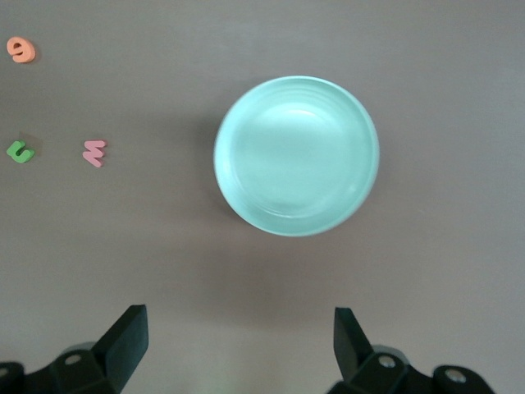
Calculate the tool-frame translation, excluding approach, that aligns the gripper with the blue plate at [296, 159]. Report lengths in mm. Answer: 54 millimeters right; 80 millimeters up
